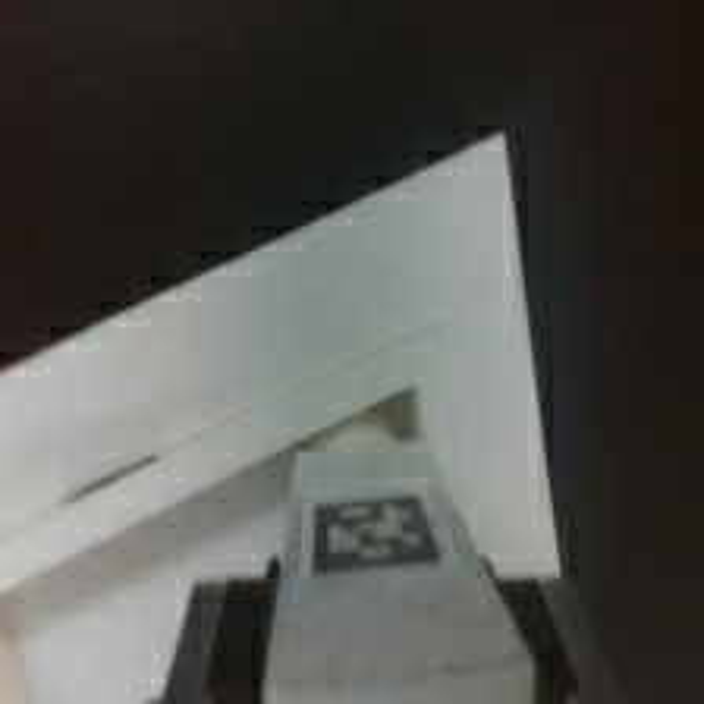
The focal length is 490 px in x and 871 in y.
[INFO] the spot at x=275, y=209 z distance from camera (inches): 5.5
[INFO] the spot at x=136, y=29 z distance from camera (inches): 5.4
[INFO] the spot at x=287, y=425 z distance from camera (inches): 4.5
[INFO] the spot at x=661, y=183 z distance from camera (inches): 5.4
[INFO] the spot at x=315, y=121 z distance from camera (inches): 5.4
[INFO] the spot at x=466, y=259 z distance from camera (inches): 4.3
